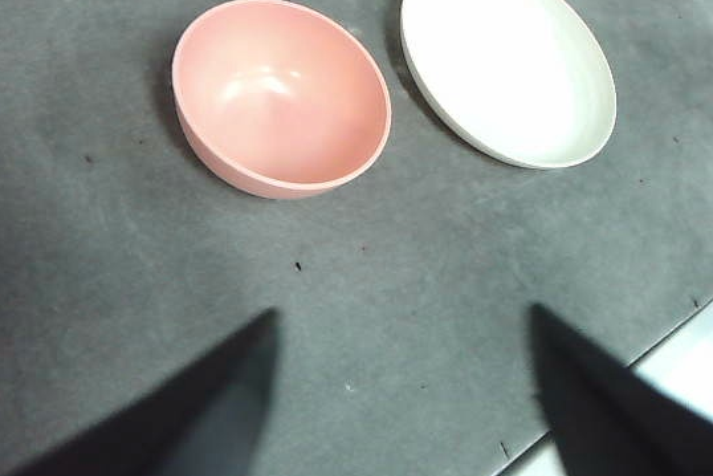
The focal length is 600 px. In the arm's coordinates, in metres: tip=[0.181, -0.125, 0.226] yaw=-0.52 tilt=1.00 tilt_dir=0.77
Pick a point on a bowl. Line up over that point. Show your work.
Bowl: pixel (281, 97)
Going straight down, the gripper lands at: (235, 468)
Error right in the image ≈ -0.007 m (as if seen from straight overhead; perspective puts the point's pixel right of the landing spot)
Error up in the image ≈ 0.208 m
Image right, in the arm's axes = (cos(yaw), sin(yaw)) = (cos(-0.52), sin(-0.52)) = (0.868, -0.497)
Image up, in the arm's axes = (-sin(yaw), cos(yaw)) = (0.497, 0.868)
Move = error right × image right + error up × image up = -0.007 × (0.868, -0.497) + 0.208 × (0.497, 0.868) = (0.097, 0.184) m
Goal = tip + move = (0.181, -0.125) + (0.097, 0.184) = (0.278, 0.059) m
Length of the move = √(0.097² + 0.184²) = 0.208 m
Lined up before the move (within 0.02 m)? 0.208 ≥ 0.02, so no
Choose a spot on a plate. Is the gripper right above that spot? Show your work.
Plate: pixel (508, 56)
Going straight down, the gripper lands at: (235, 468)
Error right in the image ≈ 0.174 m
Error up in the image ≈ 0.321 m
Image right, in the arm's axes = (cos(yaw), sin(yaw)) = (cos(-0.52), sin(-0.52)) = (0.868, -0.497)
Image up, in the arm's axes = (-sin(yaw), cos(yaw)) = (0.497, 0.868)
Move = error right × image right + error up × image up = 0.174 × (0.868, -0.497) + 0.321 × (0.497, 0.868) = (0.311, 0.192) m
Goal = tip + move = (0.181, -0.125) + (0.311, 0.192) = (0.492, 0.067) m
Length of the move = √(0.311² + 0.192²) = 0.365 m
Lined up (within 0.02 m)? 0.365 ≥ 0.02, so no
